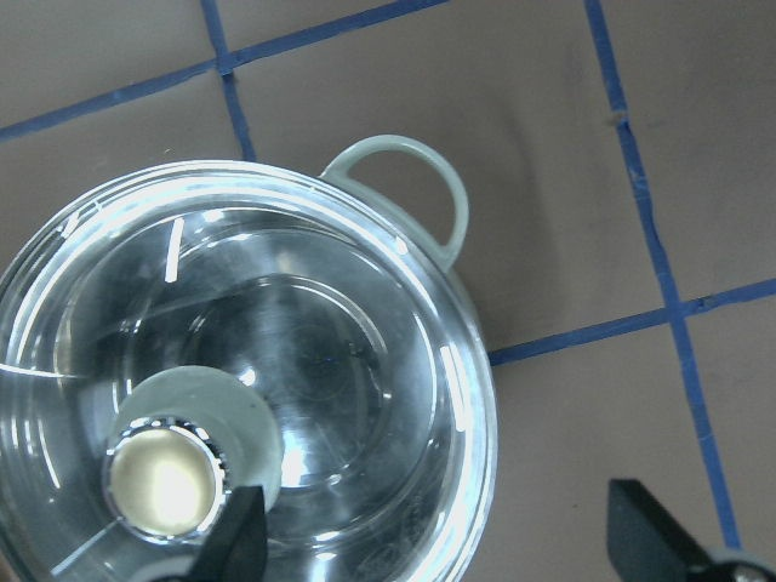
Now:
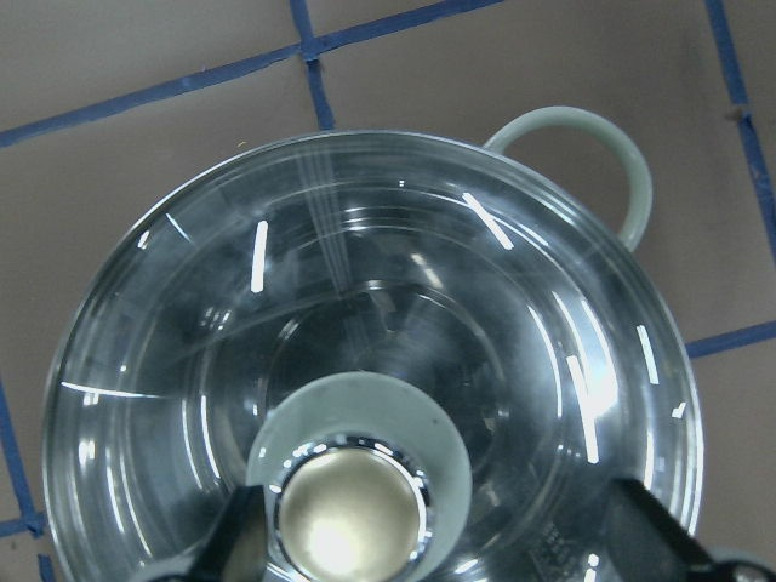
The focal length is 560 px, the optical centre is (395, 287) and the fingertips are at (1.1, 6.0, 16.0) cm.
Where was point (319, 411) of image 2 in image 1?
[160, 396]
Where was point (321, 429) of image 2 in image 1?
[155, 411]
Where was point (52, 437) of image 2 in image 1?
out of view
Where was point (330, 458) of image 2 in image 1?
[150, 434]
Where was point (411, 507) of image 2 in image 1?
[210, 478]
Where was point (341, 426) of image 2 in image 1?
[168, 409]
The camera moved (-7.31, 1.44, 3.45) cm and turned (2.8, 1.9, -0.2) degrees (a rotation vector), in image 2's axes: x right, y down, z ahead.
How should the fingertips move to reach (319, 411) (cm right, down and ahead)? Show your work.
In image 1: (160, 396)
Lens distortion: small
Without the rotation = (160, 396) rotated by (-2.8, -1.9, 0.2) degrees = (135, 426)
Parallax in x = 135 - 319 = -184 px
Pixels from centre = 135 - 395 = -260 px
Depth = (focal length * move right - pixels from centre * move ahead) / parallax = (560 * (-7.31) - (-260) * 3.45) / (-184) = (-4093.6 - (-897)) / (-184) = -3196.6 / (-184) = 17.4 cm
Right of the camera = (x - centre x) * depth / focal length = (319 - 395) * 17.4 / 560 = -2.4 cm
Down from the camera = (y - centre y) * depth / focal length = (411 - 287) * 17.4 / 560 = 3.9 cm
Offset = (right, down, depth) - fingertips = (-2.4, 3.9, 17.4) - (1.1, 6.0, 16.0) = (-3.5, -2.1, 1.4) cm
If I closed now, would that point be between the fingertips? no
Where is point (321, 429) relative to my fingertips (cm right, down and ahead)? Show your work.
In image 1: (155, 411)
Lens distortion: small
Without the rotation = (155, 411) rotated by (-2.8, -1.9, 0.2) degrees = (129, 441)
Parallax in x = 129 - 321 = -192 px
Pixels from centre = 129 - 395 = -266 px
Depth = (focal length * move right - pixels from centre * move ahead) / parallax = (560 * (-7.31) - (-266) * 3.45) / (-192) = (-4093.6 - (-917.7)) / (-192) = -3175.9 / (-192) = 16.5 cm
Right of the camera = (x - centre x) * depth / focal length = (321 - 395) * 16.5 / 560 = -2.2 cm
Down from the camera = (y - centre y) * depth / focal length = (429 - 287) * 16.5 / 560 = 4.2 cm
Offset = (right, down, depth) - fingertips = (-2.2, 4.2, 16.5) - (1.1, 6.0, 16.0) = (-3.3, -1.8, 0.5) cm
If I closed now, would that point be between the fingertips? no
